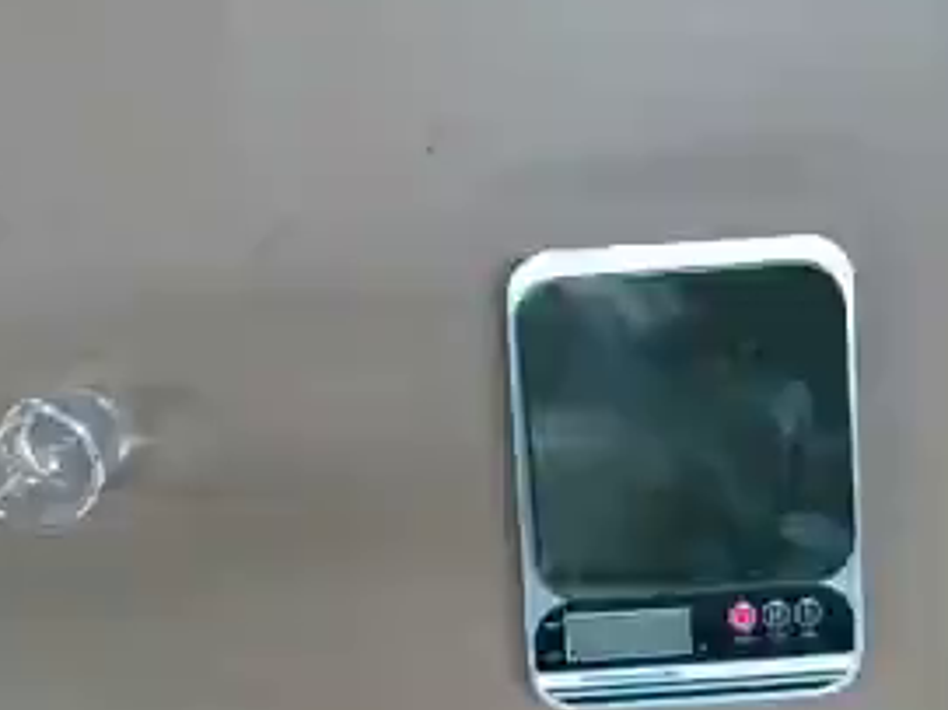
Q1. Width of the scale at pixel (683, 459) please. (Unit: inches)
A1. 5.8 in wide.

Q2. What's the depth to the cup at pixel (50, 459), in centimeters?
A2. It's 58.3 cm away.

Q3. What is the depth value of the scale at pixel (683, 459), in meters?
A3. Somewhere near 0.578 m.

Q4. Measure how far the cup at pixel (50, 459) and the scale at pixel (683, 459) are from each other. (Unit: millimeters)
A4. Around 272 mm, point to point.

